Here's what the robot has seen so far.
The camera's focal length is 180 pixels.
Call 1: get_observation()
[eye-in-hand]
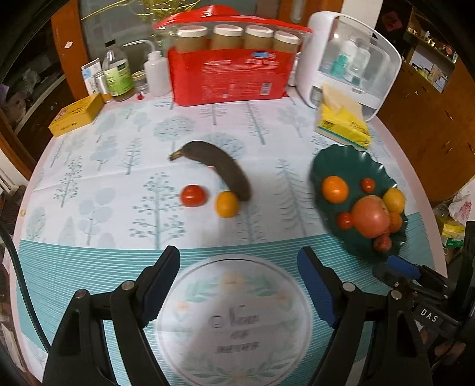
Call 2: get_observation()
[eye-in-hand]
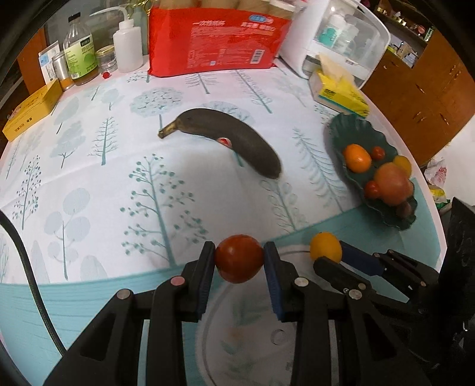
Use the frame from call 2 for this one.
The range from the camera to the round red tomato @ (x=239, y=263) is 4.2 inches.
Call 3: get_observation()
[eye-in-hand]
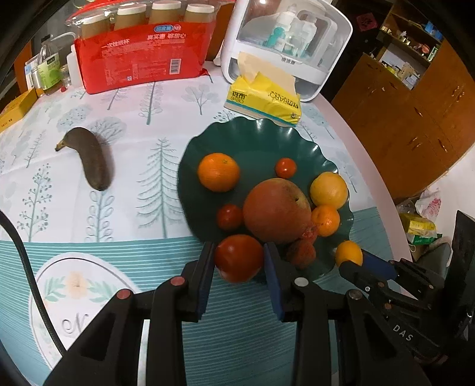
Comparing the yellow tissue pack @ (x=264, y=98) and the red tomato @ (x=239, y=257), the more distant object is the yellow tissue pack.
